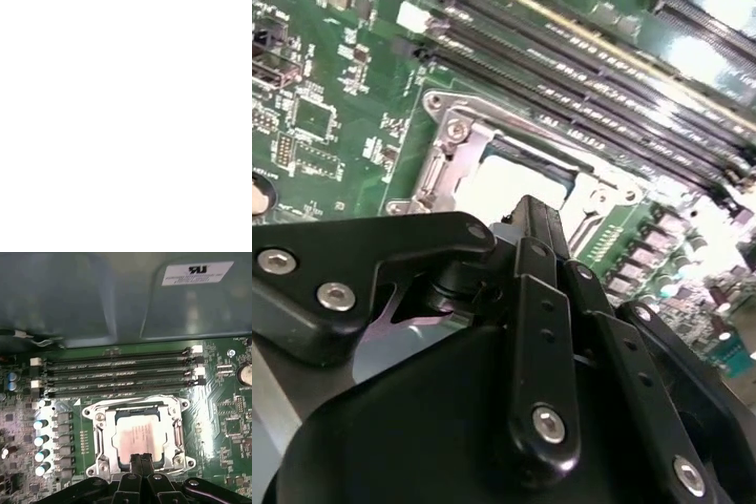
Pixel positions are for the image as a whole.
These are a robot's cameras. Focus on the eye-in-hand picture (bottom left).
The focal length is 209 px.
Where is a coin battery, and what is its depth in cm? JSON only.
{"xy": [249, 374], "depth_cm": 20.2}
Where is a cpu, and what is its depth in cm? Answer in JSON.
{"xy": [136, 436], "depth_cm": 19.2}
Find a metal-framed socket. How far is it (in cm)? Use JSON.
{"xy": [98, 433], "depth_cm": 19.6}
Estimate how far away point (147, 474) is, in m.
0.120
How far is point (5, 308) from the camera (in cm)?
12.4
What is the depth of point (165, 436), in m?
0.194
